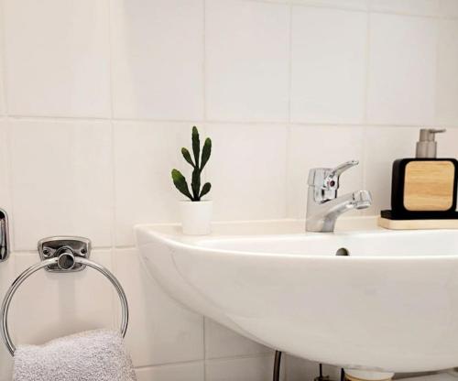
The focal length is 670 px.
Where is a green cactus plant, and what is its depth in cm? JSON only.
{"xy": [196, 168], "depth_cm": 102.8}
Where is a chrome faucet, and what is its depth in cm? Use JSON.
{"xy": [329, 198], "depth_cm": 105.5}
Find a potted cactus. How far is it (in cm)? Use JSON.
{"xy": [197, 190], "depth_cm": 103.2}
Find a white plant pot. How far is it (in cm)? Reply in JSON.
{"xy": [196, 217], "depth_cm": 102.1}
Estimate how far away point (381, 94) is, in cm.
116.8
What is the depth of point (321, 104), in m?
1.138
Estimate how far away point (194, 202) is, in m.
1.021
